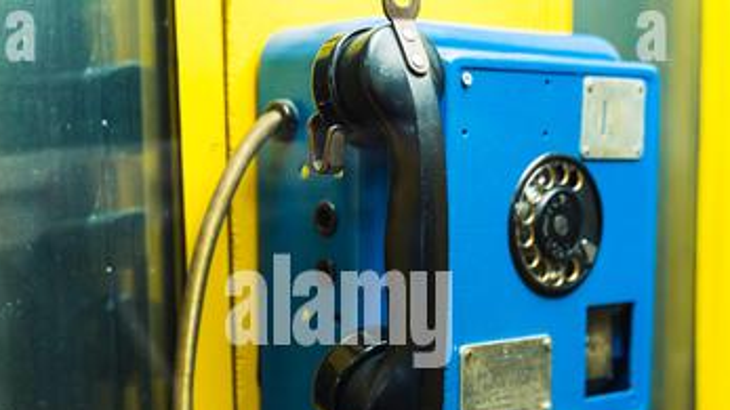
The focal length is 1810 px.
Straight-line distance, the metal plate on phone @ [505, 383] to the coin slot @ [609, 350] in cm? roughly 10.5 cm
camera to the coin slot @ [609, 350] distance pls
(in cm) roughly 104.7 cm
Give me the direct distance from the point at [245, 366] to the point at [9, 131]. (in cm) roughly 19.0 cm
